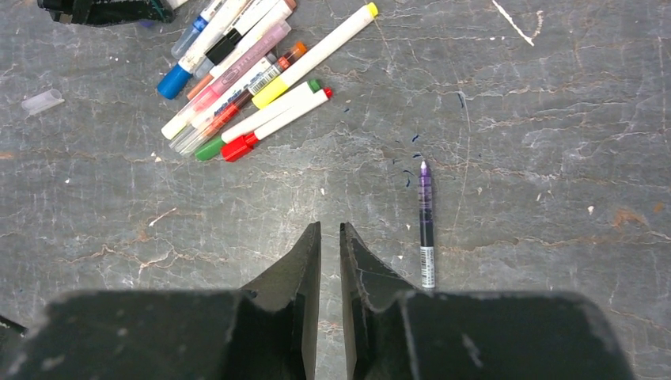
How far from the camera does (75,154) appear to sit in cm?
34.1

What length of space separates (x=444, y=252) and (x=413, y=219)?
0.033 m

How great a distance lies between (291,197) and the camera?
28.4 cm

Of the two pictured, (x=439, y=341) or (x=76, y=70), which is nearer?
(x=439, y=341)

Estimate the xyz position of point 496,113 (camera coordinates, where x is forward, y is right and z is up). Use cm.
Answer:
(24.7, 11.8, 5.6)

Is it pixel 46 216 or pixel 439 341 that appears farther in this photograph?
pixel 46 216

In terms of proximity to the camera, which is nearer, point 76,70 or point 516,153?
point 516,153

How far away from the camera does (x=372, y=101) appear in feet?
0.883

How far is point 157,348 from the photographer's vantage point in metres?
0.031

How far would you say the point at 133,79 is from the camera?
0.325 metres

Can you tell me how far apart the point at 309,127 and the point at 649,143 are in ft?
0.775

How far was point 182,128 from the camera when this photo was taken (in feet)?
0.994

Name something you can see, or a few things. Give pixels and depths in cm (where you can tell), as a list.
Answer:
- slim purple pen (426, 226): 25.0 cm
- clear cap (43, 100)

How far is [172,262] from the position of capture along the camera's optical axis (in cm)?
31.1

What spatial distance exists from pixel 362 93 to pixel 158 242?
8.97 inches

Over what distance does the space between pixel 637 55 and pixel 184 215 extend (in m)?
0.365

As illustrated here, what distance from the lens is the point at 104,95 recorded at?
1.094 ft

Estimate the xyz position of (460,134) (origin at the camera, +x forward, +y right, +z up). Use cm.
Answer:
(25.3, 9.4, 4.2)
